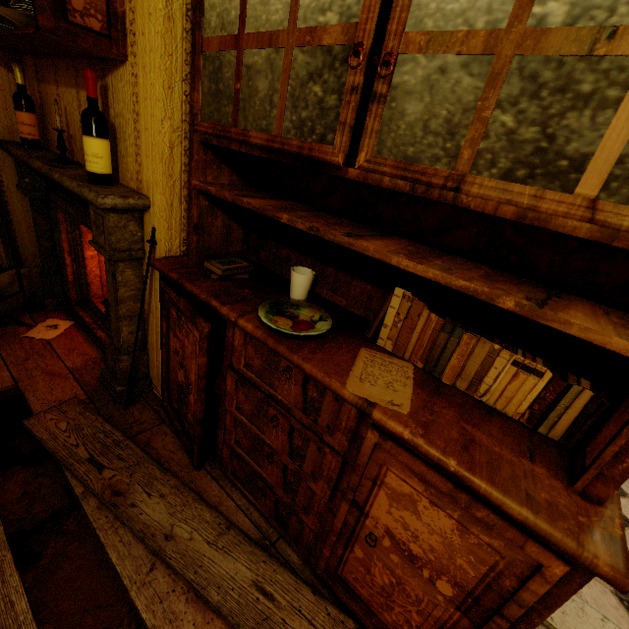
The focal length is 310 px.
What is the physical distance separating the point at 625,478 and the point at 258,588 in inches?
49.8

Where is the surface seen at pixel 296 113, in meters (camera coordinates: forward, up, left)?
(0.98, 0.62, 0.06)

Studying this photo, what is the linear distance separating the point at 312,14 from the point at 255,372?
1.18 meters

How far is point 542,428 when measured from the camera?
3.14ft

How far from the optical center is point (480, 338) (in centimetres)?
101

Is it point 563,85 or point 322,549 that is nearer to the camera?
point 563,85

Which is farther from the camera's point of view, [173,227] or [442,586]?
[173,227]

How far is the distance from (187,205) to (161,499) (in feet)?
4.62

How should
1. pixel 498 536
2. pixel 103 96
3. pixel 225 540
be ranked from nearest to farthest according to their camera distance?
pixel 498 536 < pixel 225 540 < pixel 103 96

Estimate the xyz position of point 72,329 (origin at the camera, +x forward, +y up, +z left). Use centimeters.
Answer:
(246, -12, 190)

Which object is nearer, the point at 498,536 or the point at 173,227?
the point at 498,536

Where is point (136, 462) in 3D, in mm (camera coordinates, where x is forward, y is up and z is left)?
(1575, -741, 893)

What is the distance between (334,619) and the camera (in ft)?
3.90

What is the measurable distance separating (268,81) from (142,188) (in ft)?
2.90

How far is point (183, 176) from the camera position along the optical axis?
151 cm

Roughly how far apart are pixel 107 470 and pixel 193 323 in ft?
2.89

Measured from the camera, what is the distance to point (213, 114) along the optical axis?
1.26 metres

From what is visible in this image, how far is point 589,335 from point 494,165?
437 millimetres

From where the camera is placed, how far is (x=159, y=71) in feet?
4.15

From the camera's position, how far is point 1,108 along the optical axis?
2.19m

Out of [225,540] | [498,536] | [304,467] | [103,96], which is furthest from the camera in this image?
[103,96]

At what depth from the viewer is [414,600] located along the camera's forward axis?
3.35 ft

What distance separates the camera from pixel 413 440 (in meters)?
0.85
